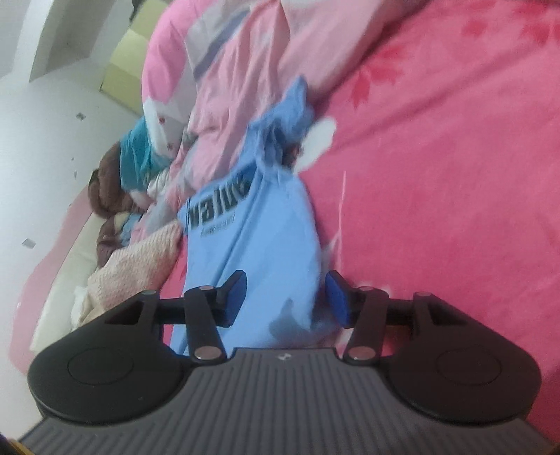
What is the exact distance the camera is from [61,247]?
1065 millimetres

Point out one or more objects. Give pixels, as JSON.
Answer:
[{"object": "shirt", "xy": [265, 245]}]

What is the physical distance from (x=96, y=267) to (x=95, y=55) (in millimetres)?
2447

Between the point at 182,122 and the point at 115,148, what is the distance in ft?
2.266

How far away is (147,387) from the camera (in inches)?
1.63

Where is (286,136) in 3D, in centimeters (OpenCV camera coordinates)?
(0.2, -11.0, 35.8)

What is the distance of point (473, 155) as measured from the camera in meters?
0.125

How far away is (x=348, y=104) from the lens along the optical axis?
0.994 feet

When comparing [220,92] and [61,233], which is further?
[61,233]

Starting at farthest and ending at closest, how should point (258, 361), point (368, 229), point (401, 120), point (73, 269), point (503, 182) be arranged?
point (73, 269)
point (401, 120)
point (368, 229)
point (503, 182)
point (258, 361)

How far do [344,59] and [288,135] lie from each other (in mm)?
144

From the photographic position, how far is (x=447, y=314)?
0.228ft

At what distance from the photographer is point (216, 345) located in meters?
0.060

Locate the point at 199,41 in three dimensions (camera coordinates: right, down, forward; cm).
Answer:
(-20.9, -42.7, 51.6)

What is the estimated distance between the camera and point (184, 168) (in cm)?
67.9

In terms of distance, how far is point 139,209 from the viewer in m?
1.206

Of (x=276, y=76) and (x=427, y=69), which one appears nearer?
(x=427, y=69)

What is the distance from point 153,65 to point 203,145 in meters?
0.321
